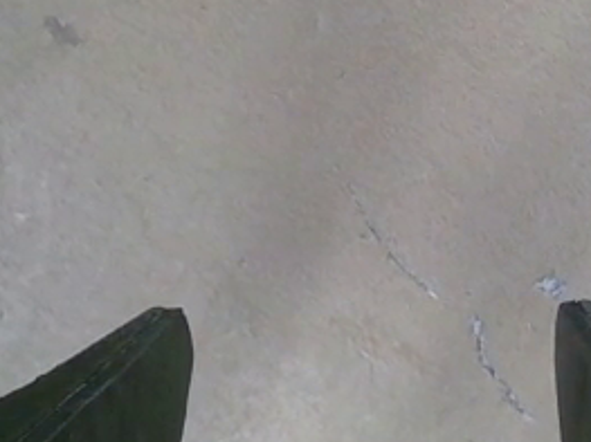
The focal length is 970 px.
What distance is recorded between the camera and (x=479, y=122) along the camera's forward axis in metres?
0.24

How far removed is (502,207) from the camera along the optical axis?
0.24m

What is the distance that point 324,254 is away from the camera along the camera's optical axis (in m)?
0.24

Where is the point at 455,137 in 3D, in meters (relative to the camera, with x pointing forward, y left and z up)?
(0.238, -0.040, 0.021)

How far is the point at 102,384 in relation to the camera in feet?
0.37

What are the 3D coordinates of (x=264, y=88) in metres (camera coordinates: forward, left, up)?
(0.242, 0.007, 0.033)

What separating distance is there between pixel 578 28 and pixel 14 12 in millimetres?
140

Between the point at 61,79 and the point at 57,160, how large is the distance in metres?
0.02

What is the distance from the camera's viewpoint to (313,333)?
246 mm

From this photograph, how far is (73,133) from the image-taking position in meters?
0.25

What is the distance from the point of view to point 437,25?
23.6 centimetres

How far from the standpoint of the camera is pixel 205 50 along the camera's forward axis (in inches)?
9.55

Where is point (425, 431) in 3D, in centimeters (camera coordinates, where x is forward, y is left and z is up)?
(24.6, -3.4, -5.3)

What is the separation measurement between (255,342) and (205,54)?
73 mm

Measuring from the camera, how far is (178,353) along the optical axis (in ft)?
0.47
